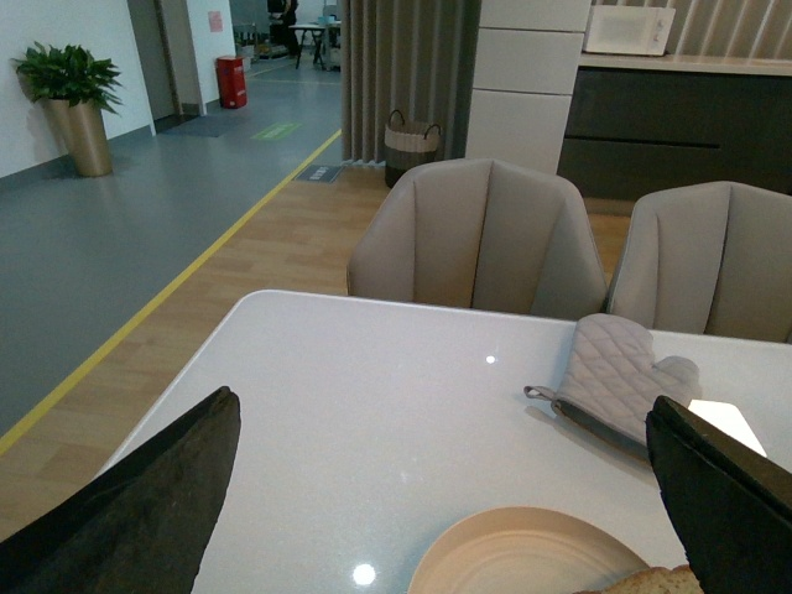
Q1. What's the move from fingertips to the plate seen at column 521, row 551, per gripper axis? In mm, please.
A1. right 103 mm, down 337 mm and forward 188 mm

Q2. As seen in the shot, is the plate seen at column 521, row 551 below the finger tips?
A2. yes

